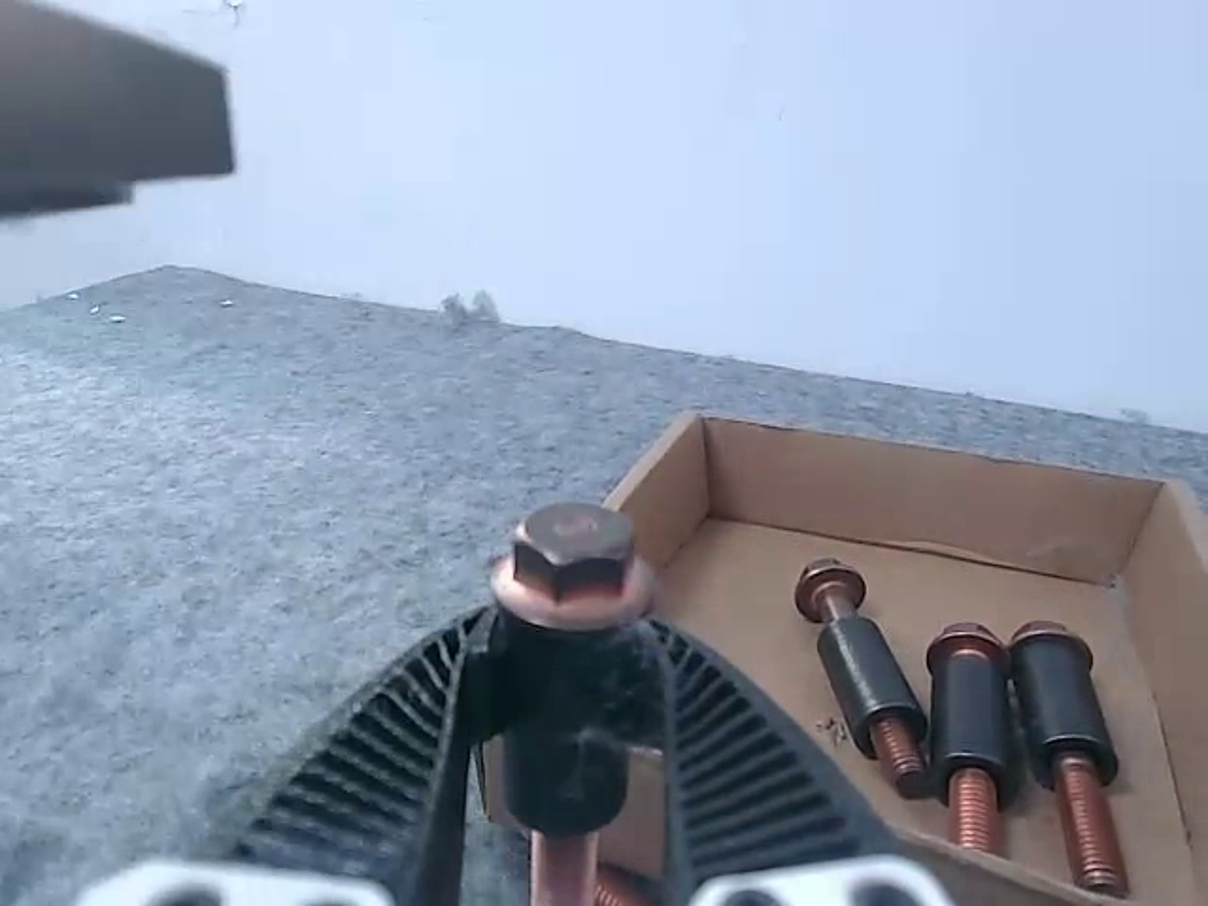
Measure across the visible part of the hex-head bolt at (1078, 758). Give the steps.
Physical size ≈ 1.8 cm
Edge pixels: (1034, 769), (1114, 750)
Apparent size = √((1114 - 1034)² + (769 - 750)²) = 82 px
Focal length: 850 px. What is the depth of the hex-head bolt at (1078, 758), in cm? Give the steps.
Distance = focal length × physical size / apparent size = 850 × 1.8 / 82 = 18.7 cm
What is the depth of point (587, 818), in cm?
12.0
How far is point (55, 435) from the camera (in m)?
0.382
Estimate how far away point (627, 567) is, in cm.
11.2
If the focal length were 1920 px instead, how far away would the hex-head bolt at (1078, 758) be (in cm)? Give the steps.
Distance = focal length × physical size / apparent size = 1920 × 1.8 / 82 = 42.1 cm
